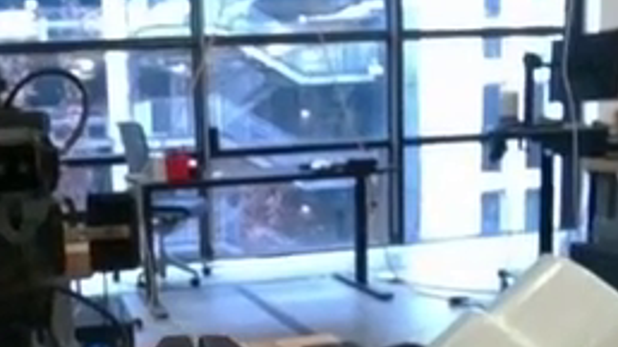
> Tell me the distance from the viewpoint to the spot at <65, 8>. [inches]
That's 170.1 in.
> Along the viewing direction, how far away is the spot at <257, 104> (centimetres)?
About 474.5 cm.
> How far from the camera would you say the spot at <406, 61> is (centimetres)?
About 505.5 cm.
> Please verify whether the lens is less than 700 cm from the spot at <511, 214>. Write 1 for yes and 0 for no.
1
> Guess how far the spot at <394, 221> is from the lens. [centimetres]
The spot at <394, 221> sits about 505.0 cm away.
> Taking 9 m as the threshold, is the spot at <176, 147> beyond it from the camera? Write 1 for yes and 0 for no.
0
